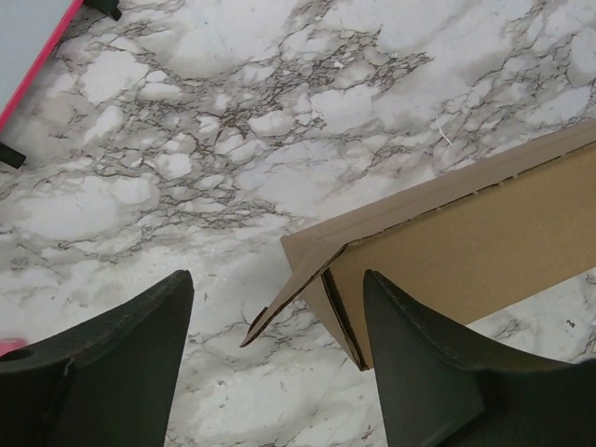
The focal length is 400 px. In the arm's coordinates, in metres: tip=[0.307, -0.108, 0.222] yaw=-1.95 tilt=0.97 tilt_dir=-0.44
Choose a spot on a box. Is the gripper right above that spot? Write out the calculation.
Box: pixel (485, 235)
Going straight down, the gripper lands at: (265, 272)
Gap right in the picture ≈ 0.097 m
Gap up in the picture ≈ 0.019 m
Picture right, in the arm's axes = (cos(yaw), sin(yaw)) = (cos(-1.95), sin(-1.95)) = (-0.370, -0.929)
Picture up, in the arm's axes = (-sin(yaw), cos(yaw)) = (0.929, -0.370)
Move = gap right * picture right + gap up * picture up = 0.097 * (-0.370, -0.929) + 0.019 * (0.929, -0.370) = (-0.018, -0.097) m
New position = tip + move = (0.307, -0.108) + (-0.018, -0.097) = (0.289, -0.205) m
Length of the move = sqrt((-0.018)^2 + (-0.097)^2) = 0.099 m
Lined up (within 0.02 m)? 0.099 >= 0.02, so no
